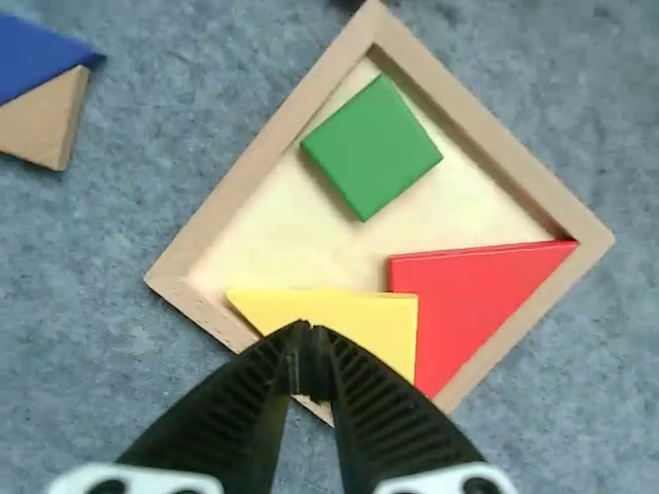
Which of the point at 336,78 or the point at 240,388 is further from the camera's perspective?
the point at 336,78

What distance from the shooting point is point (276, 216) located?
0.547 feet

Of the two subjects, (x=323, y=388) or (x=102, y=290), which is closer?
(x=323, y=388)

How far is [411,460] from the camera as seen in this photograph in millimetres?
81

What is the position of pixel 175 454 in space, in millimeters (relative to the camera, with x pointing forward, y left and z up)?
(79, 28, -35)

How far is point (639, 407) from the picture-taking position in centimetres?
18.9

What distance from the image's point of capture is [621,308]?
0.594ft

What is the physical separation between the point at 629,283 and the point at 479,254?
0.212 ft

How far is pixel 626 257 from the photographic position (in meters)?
0.177

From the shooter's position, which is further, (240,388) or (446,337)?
(446,337)

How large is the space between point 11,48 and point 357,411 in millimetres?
153

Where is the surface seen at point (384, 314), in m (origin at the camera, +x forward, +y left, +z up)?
(0.162, -0.015, -0.023)

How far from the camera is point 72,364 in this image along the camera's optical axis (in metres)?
0.175

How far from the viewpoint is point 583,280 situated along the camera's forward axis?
0.585ft

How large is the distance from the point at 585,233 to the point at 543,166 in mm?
29

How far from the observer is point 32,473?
0.182m

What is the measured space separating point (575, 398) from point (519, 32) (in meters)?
0.141
